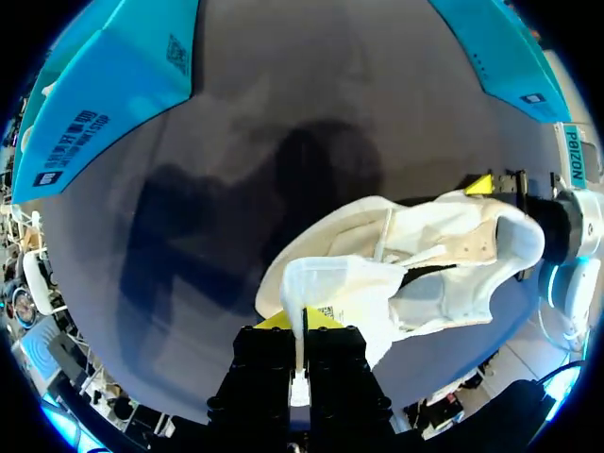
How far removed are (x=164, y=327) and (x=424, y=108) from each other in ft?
1.424

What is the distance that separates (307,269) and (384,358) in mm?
234

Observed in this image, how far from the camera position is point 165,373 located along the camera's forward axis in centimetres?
23.8

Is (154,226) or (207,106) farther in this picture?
(154,226)

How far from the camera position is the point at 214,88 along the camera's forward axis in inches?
5.96

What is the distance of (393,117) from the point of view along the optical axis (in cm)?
16.4

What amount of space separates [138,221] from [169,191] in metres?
0.062

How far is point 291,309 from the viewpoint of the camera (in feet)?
0.336

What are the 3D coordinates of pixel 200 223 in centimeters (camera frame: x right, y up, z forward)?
(-9.9, 0.8, 18.1)

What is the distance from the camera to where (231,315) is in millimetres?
205

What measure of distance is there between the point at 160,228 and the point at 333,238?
0.594 ft

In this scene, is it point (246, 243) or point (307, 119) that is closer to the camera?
point (307, 119)

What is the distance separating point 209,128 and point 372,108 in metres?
0.161

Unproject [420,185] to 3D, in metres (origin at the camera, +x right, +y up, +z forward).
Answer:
(0.127, 0.049, 0.180)

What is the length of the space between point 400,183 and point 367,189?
0.124ft

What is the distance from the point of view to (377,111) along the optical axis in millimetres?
163

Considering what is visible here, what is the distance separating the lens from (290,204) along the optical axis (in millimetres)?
181

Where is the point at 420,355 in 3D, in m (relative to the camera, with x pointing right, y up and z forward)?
(0.197, -0.204, 0.237)

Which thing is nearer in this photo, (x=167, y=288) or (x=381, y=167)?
(x=381, y=167)

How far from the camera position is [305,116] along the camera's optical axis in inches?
6.44

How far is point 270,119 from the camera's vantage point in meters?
0.163
